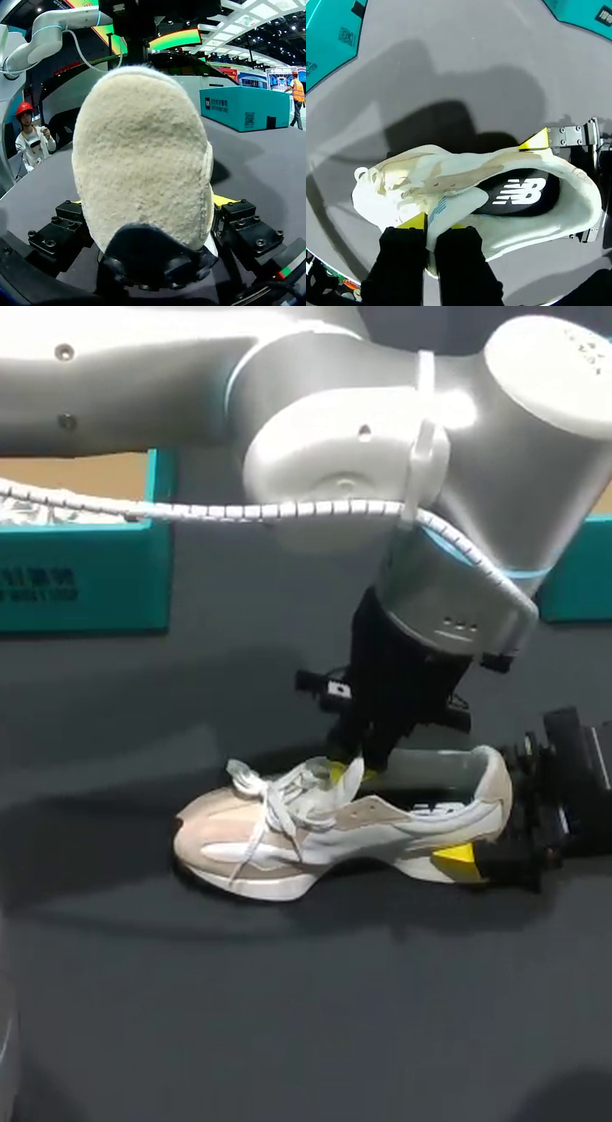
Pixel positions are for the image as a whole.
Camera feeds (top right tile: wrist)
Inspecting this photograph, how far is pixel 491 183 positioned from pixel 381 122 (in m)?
0.18

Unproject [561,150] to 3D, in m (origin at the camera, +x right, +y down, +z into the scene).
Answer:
(0.144, -0.004, 0.180)

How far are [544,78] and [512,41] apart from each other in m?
0.07

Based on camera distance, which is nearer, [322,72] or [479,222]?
[479,222]

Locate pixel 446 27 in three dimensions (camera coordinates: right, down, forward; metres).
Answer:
(-0.011, -0.204, 0.188)

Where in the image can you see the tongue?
[457, 207]

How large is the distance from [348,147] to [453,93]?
211 mm

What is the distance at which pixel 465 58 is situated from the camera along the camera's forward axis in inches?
7.47

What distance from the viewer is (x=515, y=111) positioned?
7.35 inches

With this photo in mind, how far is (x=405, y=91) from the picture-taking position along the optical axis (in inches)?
8.18

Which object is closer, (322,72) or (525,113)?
(525,113)

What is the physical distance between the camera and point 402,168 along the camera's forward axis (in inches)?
6.14

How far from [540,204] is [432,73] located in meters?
0.22

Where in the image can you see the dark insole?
(518, 195)

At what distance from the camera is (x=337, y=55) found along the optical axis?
188 millimetres

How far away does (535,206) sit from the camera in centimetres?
15.2

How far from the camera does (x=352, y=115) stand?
0.745 feet

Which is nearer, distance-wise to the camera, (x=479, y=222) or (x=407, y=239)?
(x=407, y=239)

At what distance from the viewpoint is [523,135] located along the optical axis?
0.19 metres
